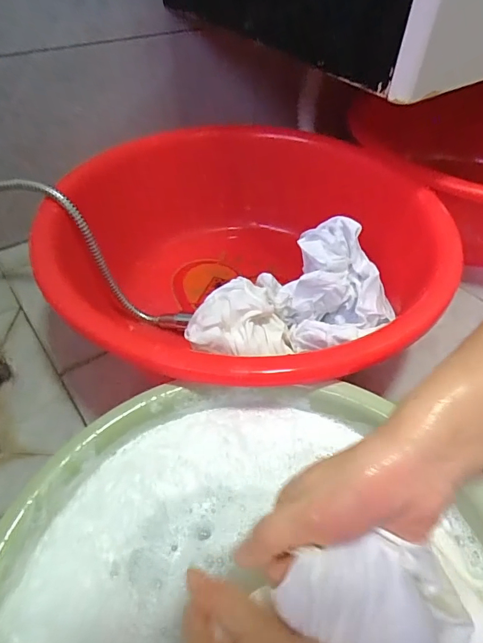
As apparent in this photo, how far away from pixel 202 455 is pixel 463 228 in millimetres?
530

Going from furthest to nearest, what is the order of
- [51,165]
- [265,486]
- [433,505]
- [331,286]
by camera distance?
[51,165] → [331,286] → [265,486] → [433,505]

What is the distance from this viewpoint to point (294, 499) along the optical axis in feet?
0.773

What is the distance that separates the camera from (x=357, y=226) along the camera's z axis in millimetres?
481

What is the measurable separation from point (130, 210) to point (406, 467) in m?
0.582

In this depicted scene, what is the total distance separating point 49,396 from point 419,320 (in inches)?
17.25

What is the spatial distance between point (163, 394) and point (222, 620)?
0.589ft

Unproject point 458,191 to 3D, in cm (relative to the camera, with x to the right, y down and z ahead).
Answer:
(30.0, -18.0, 58.1)

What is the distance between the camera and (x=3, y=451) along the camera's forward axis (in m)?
0.480

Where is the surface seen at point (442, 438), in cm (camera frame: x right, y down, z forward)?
(10.8, 6.3, 22.6)

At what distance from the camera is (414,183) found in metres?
0.586

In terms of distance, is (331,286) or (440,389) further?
(331,286)

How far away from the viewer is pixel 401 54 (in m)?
0.373

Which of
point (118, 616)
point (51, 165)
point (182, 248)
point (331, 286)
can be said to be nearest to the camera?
point (118, 616)

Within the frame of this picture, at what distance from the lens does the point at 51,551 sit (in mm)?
298

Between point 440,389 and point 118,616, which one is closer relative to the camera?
point 440,389

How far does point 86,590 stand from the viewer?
0.941ft

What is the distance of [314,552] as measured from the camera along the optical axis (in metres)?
0.227

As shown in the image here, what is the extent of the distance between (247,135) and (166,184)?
151mm

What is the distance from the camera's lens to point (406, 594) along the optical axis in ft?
0.757

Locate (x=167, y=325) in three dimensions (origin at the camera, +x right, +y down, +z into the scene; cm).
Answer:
(-10.3, 0.6, 59.0)

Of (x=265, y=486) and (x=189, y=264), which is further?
(x=189, y=264)

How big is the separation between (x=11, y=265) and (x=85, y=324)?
35.7 cm
